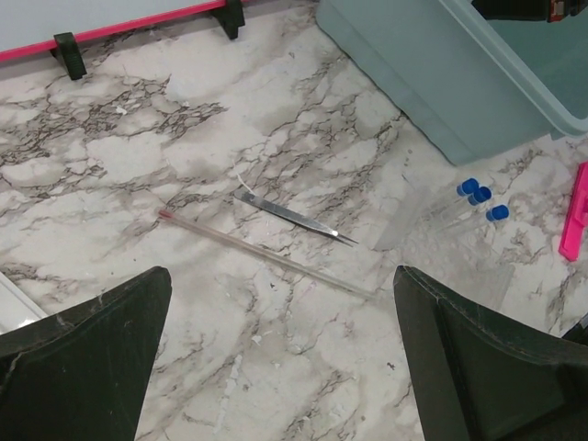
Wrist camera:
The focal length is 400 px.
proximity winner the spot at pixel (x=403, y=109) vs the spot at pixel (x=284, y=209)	The spot at pixel (x=284, y=209)
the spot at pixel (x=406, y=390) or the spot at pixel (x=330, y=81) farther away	The spot at pixel (x=330, y=81)
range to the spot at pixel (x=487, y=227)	459mm
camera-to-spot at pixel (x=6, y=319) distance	260mm
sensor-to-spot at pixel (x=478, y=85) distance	358mm
